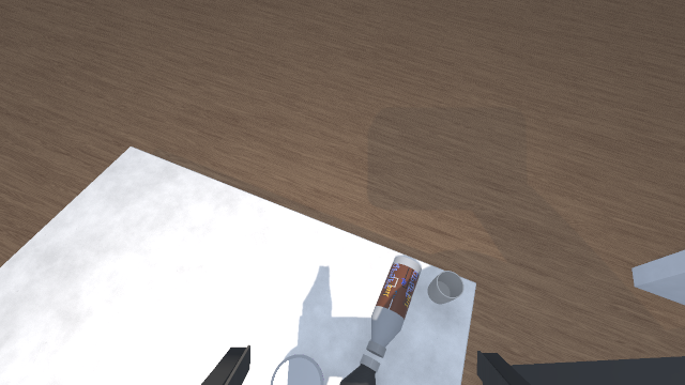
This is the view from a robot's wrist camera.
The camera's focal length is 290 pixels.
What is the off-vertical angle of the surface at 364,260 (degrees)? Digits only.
90
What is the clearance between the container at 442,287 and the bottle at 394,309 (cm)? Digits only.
2.4
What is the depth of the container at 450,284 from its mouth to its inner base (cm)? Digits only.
5.3
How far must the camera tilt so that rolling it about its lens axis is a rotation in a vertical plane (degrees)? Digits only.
58
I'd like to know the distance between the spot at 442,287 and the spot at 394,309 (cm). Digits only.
12.5
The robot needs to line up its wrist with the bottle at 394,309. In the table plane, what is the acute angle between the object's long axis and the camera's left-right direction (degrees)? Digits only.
64
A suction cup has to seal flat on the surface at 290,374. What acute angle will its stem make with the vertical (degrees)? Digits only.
0
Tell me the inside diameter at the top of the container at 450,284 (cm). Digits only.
4.3
